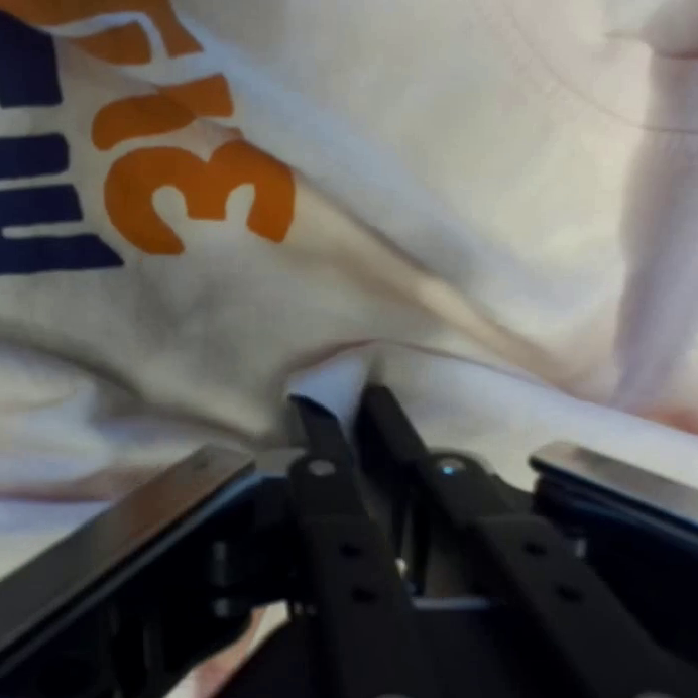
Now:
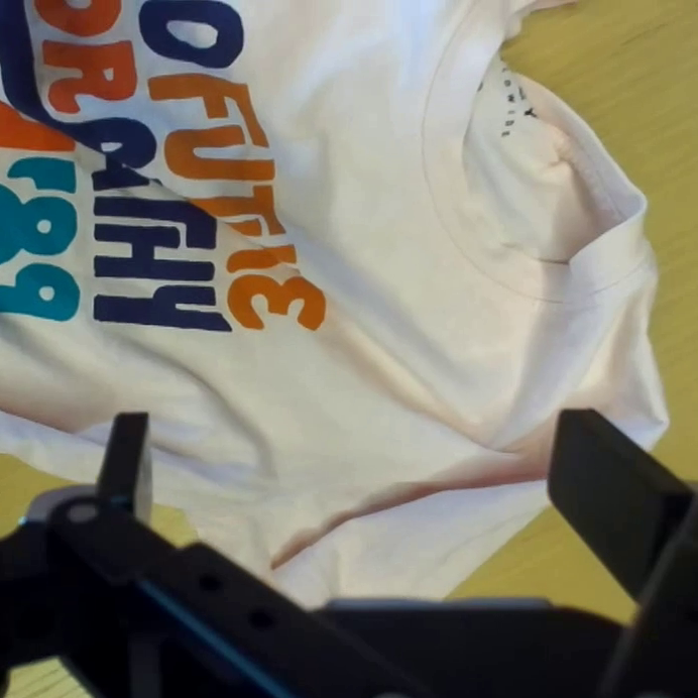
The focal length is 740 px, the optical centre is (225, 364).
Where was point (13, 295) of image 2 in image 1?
out of view
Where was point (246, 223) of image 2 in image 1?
[113, 36]
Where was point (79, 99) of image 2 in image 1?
out of view
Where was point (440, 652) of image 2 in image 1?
on the gripper
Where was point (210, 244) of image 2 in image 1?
[49, 95]
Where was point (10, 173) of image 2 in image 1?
out of view
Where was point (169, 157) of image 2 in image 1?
out of view
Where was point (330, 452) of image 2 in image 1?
hidden
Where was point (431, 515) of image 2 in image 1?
hidden
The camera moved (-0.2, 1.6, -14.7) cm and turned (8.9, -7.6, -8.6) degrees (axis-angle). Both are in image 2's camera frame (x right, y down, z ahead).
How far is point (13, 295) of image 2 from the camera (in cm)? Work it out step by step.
In image 1: out of view, so can't triangulate
Depth ~ 30.1 cm
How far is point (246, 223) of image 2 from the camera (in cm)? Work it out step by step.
In image 1: (113, 36)
Lens distortion: small
Without the rotation = (113, 36) rotated by (-8.9, 7.6, 8.6) degrees = (254, 162)
Disparity in y = 162 - 223 = -61 px
Pixels from centre = 162 - 364 = -202 px
Depth = (focal length * move down - pixels from centre * move ahead) / disparity = (740 * 1.6 - (-202) * (-14.7)) / (-61) = (1184 - 2969.4) / (-61) = -1785.4 / (-61) = 29.3 cm
